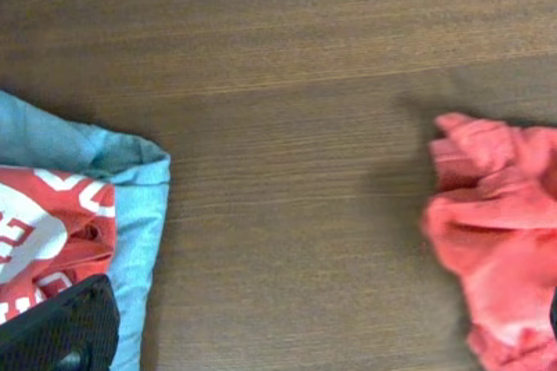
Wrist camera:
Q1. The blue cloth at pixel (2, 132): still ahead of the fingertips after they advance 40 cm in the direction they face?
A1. no

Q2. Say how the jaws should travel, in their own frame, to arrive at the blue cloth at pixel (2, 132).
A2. left by 26.9 cm, down by 8.0 cm, forward by 25.0 cm

